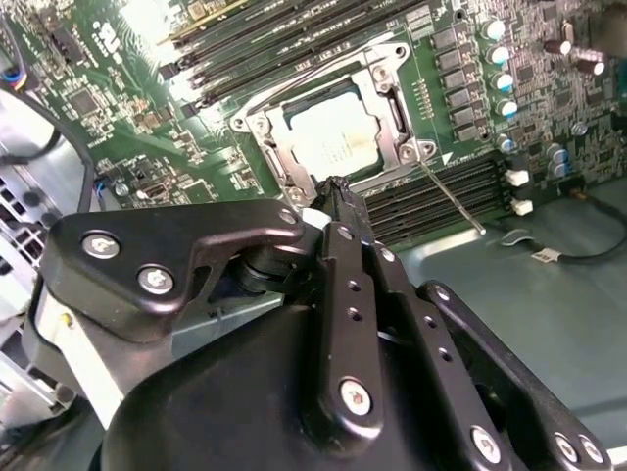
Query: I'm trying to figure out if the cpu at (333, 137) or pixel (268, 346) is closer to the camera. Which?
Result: pixel (268, 346)
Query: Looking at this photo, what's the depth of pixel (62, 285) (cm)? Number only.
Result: 7.0
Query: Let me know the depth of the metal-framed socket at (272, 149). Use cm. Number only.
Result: 22.3
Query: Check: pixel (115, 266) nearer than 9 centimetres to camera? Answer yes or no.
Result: yes
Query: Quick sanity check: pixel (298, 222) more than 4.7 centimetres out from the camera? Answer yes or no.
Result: yes
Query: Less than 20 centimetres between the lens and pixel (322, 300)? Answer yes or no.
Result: yes
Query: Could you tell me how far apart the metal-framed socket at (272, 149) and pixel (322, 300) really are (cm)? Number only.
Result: 15.1
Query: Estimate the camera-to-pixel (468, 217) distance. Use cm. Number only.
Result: 23.9
